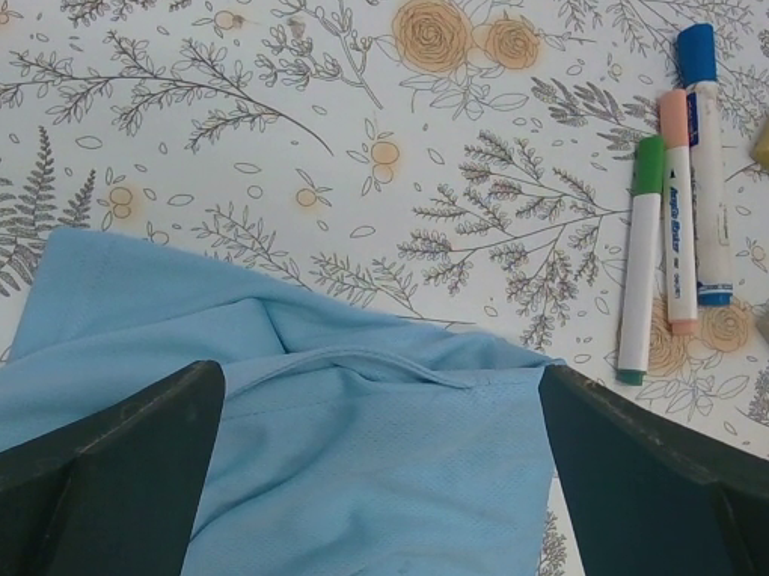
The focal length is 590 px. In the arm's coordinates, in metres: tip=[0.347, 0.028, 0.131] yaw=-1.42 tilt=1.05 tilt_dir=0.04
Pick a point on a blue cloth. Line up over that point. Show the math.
Blue cloth: pixel (370, 523)
Going straight down, the gripper lands at: (341, 386)
Offset right in the image ≈ 0.014 m
Offset up in the image ≈ -0.054 m
Image right, in the arm's axes = (cos(yaw), sin(yaw)) = (cos(-1.42), sin(-1.42)) = (0.150, -0.989)
Image up, in the arm's axes = (-sin(yaw), cos(yaw)) = (0.989, 0.150)
Move = offset right * image right + offset up * image up = 0.014 * (0.150, -0.989) + (-0.054) * (0.989, 0.150) = (-0.051, -0.022) m
Target = tip + move = (0.347, 0.028) + (-0.051, -0.022) = (0.296, 0.006) m
Distance to move = sqrt((-0.051)^2 + (-0.022)^2) = 0.056 m
Lined up already (within 0.02 m)? 0.056 >= 0.02, so no
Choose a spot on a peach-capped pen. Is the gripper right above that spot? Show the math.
Peach-capped pen: pixel (674, 127)
Going straight down, the gripper lands at: (341, 386)
Offset right in the image ≈ 0.165 m
Offset up in the image ≈ 0.130 m
Image right, in the arm's axes = (cos(yaw), sin(yaw)) = (cos(-1.42), sin(-1.42)) = (0.150, -0.989)
Image up, in the arm's axes = (-sin(yaw), cos(yaw)) = (0.989, 0.150)
Move = offset right * image right + offset up * image up = 0.165 * (0.150, -0.989) + 0.130 * (0.989, 0.150) = (0.153, -0.144) m
Target = tip + move = (0.347, 0.028) + (0.153, -0.144) = (0.500, -0.116) m
Distance to move = sqrt(0.153^2 + (-0.144)^2) = 0.210 m
Lined up (within 0.02 m)? 0.210 >= 0.02, so no
